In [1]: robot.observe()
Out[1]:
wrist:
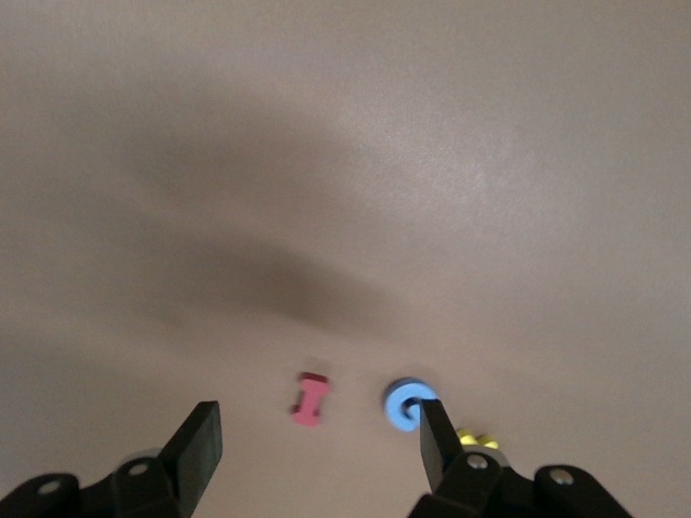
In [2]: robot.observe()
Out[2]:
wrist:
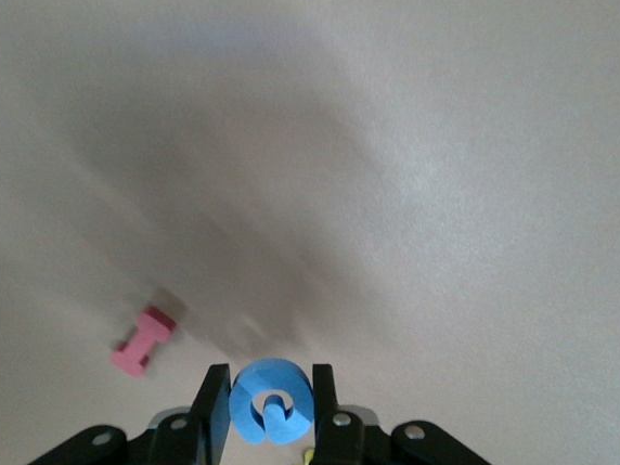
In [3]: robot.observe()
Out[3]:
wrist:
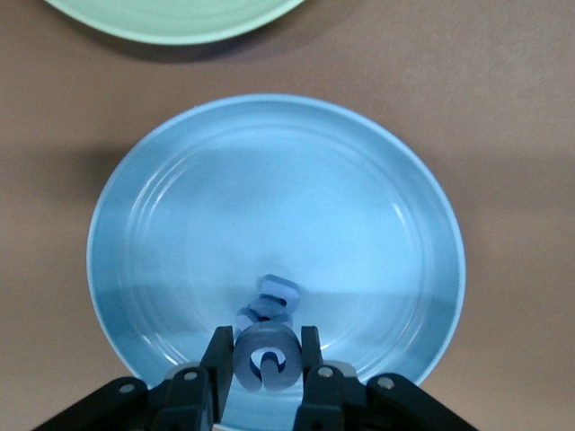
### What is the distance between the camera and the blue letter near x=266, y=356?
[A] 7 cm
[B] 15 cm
B

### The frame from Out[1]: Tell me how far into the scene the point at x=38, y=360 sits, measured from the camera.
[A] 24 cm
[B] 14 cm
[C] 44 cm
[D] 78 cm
A

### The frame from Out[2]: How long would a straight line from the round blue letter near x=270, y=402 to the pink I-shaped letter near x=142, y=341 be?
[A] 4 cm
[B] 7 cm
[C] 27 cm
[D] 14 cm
B

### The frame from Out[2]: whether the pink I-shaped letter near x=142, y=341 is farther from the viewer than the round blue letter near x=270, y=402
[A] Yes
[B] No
A

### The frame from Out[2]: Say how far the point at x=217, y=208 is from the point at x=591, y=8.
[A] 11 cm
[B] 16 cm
B

